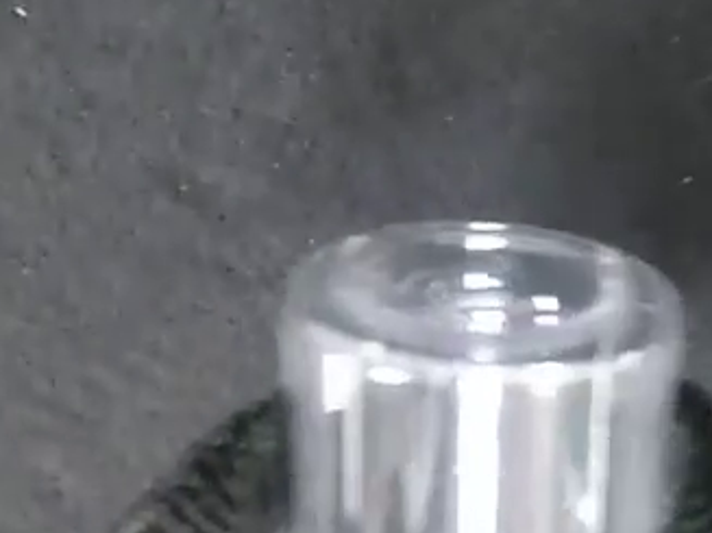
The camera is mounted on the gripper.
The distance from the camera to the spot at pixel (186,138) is 6 in.
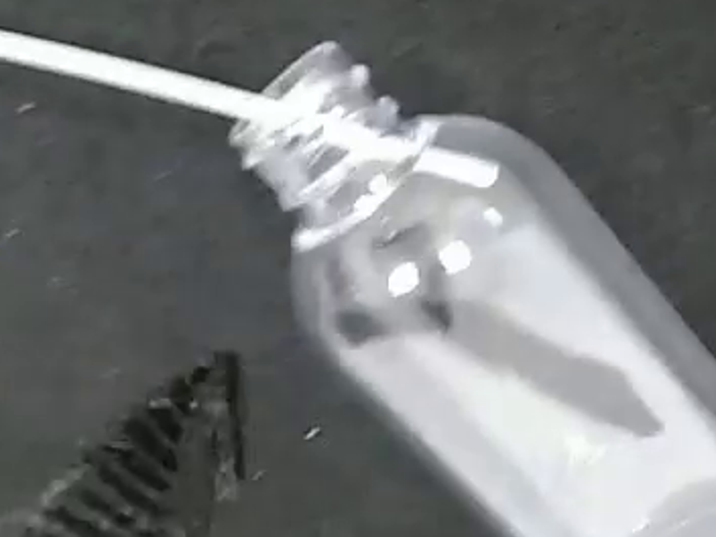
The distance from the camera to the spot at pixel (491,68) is 5 in.
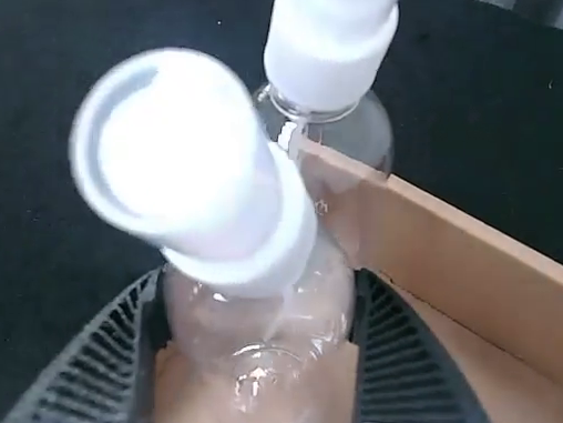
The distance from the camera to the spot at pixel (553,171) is 9 in.
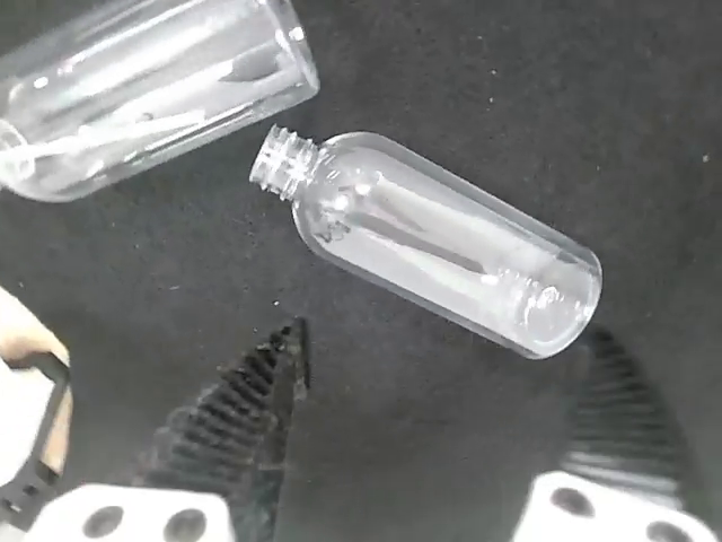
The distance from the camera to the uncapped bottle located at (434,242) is 7 in.
